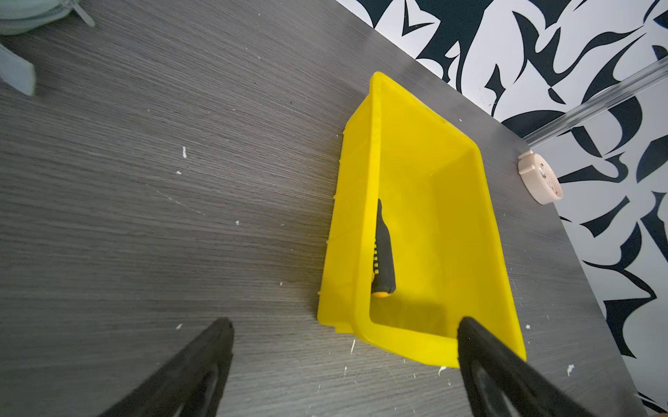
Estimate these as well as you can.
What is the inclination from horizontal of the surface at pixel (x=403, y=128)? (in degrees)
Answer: 84 degrees
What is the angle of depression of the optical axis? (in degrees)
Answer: 51 degrees
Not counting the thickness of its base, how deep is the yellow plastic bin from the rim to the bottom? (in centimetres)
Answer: 7 cm
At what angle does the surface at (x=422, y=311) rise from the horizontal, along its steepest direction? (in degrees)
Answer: 5 degrees
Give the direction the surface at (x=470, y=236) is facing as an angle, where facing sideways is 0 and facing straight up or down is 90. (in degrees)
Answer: 5 degrees
